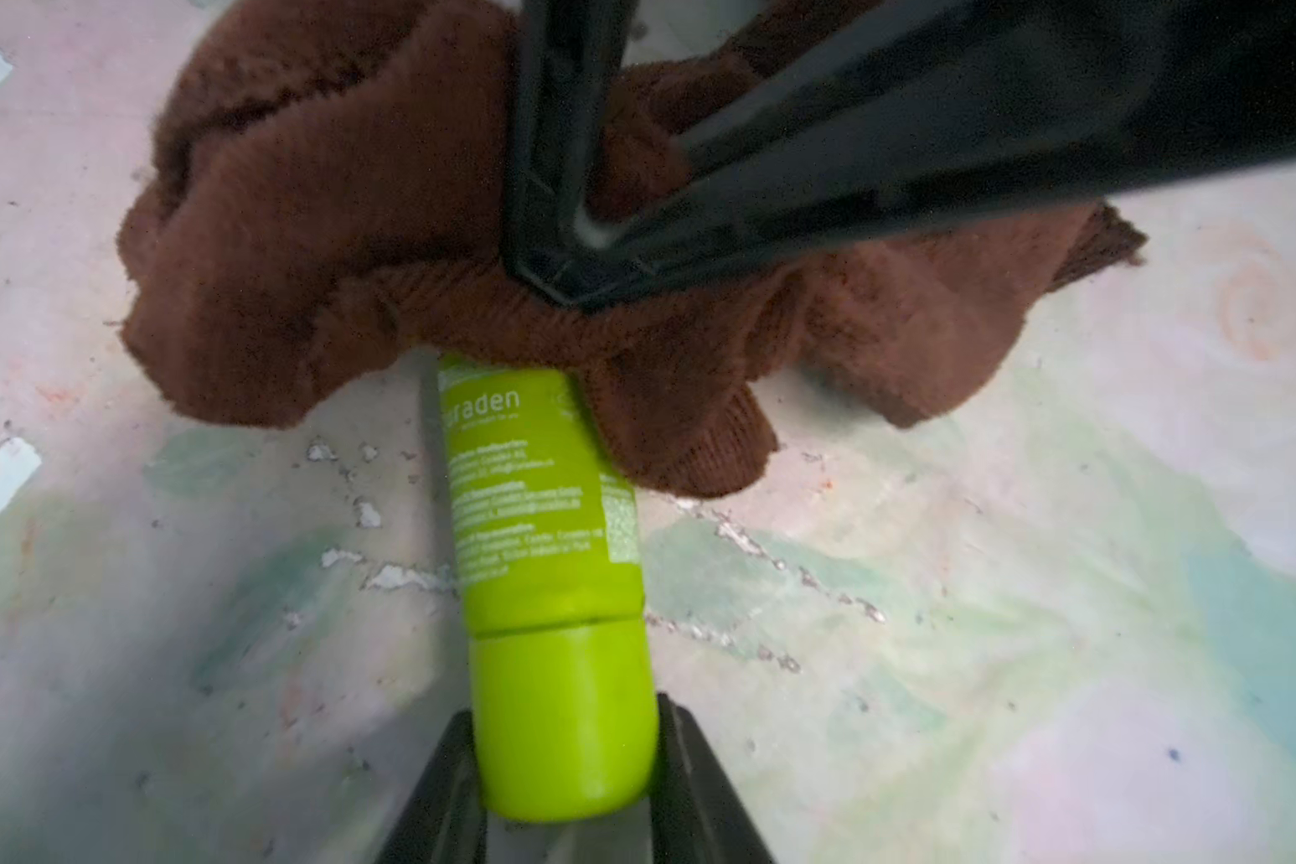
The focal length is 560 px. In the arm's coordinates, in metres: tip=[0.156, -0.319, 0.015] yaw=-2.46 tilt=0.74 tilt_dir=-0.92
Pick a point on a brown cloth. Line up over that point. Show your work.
Brown cloth: at (308, 240)
Spot straight below the gripper: (570, 708)
Gap right in the image ≈ -0.032 m
Gap up in the image ≈ 0.057 m
Image right, in the arm's axes = (cos(yaw), sin(yaw)) = (cos(-2.46), sin(-2.46)) = (-0.777, -0.630)
Image up, in the arm's axes = (-sin(yaw), cos(yaw)) = (0.630, -0.777)
Move = gap right * image right + gap up * image up = -0.032 * (-0.777, -0.630) + 0.057 * (0.630, -0.777) = (0.061, -0.024) m
Target = tip + move = (0.156, -0.319) + (0.061, -0.024) = (0.217, -0.343) m
Distance to move = sqrt(0.061^2 + (-0.024)^2) = 0.066 m
Lined up before moving (within 0.02 m)? 0.066 >= 0.02, so no
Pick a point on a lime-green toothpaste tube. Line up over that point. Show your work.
Lime-green toothpaste tube: at (543, 505)
Spot straight below the gripper: (570, 708)
Gap right in the image ≈ -0.004 m
Gap up in the image ≈ 0.030 m
Image right, in the arm's axes = (cos(yaw), sin(yaw)) = (cos(-2.46), sin(-2.46)) = (-0.777, -0.630)
Image up, in the arm's axes = (-sin(yaw), cos(yaw)) = (0.630, -0.777)
Move = gap right * image right + gap up * image up = -0.004 * (-0.777, -0.630) + 0.030 * (0.630, -0.777) = (0.022, -0.021) m
Target = tip + move = (0.156, -0.319) + (0.022, -0.021) = (0.178, -0.340) m
Distance to move = sqrt(0.022^2 + (-0.021)^2) = 0.030 m
Lined up before moving (within 0.02 m)? 0.030 >= 0.02, so no
